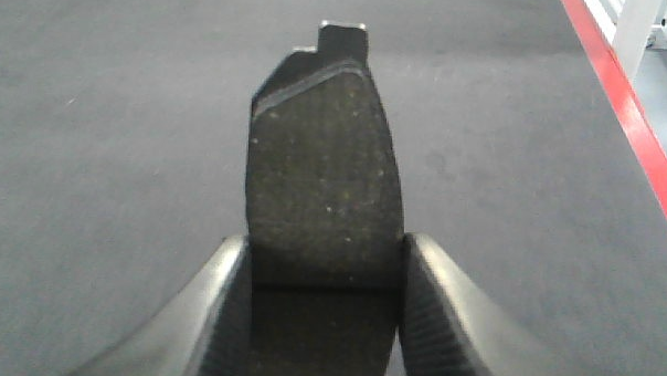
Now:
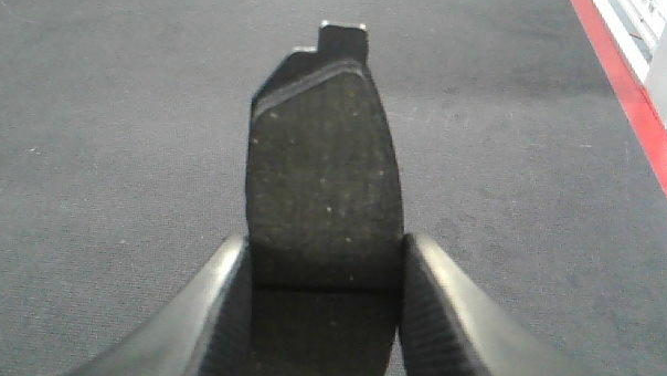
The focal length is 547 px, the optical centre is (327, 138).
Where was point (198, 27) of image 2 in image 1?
[211, 1]
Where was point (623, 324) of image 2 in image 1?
[580, 225]
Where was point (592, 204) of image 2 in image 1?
[560, 138]
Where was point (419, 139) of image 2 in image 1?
[412, 91]
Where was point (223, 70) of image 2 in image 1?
[236, 36]
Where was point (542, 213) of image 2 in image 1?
[517, 146]
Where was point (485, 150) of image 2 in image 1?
[469, 99]
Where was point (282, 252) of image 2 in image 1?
moved
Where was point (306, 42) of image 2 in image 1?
[310, 13]
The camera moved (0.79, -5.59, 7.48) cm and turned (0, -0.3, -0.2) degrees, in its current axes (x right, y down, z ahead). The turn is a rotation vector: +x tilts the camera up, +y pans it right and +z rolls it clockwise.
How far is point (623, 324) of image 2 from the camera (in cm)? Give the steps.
Same point in image 1: (580, 225)
Lens distortion: small
With the camera's turn undone = (580, 225) rotated by (0, 0.3, 0.2) degrees = (583, 226)
Parallax in y = 226 - 324 = -98 px
Pixels from centre = 226 - 138 = 88 px
Depth = (focal length × move down - pixels from centre × move ahead) / parallax = (547 × (-5.59) - 88 × 7.48) / (-98) = (-3057.73 - 658.24) / (-98) = -3715.97 / (-98) = 37.9 cm
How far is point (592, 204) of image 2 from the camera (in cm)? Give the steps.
Same point in image 1: (560, 138)
Lens distortion: small
With the camera's turn undone = (560, 138) rotated by (0, 0.3, 0.2) degrees = (563, 139)
Parallax in y = 139 - 204 = -65 px
Pixels from centre = 139 - 138 = 1 px
Depth = (focal length × move down - pixels from centre × move ahead) / parallax = (547 × (-5.59) - 1 × 7.48) / (-65) = (-3057.73 - 7.48) / (-65) = -3065.21 / (-65) = 47.2 cm
